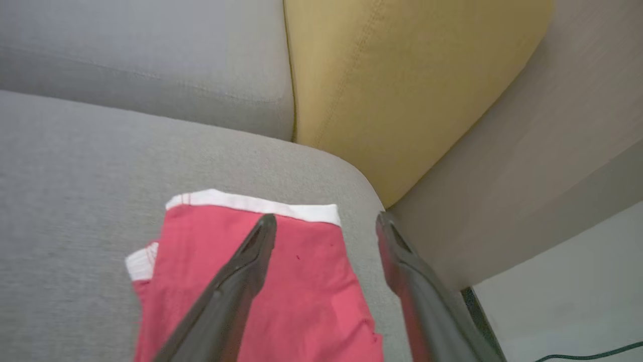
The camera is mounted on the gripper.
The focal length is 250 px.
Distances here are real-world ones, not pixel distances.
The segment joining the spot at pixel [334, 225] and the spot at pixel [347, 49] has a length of 0.288m.
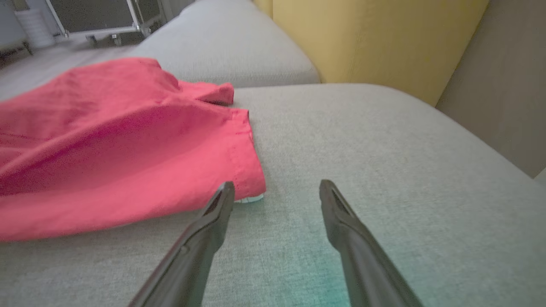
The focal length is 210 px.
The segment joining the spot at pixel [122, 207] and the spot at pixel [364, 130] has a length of 0.239m.
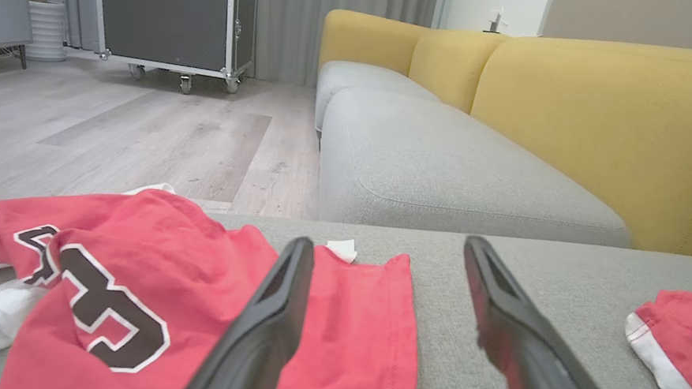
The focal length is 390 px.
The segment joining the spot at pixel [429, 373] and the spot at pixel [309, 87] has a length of 3.322m.
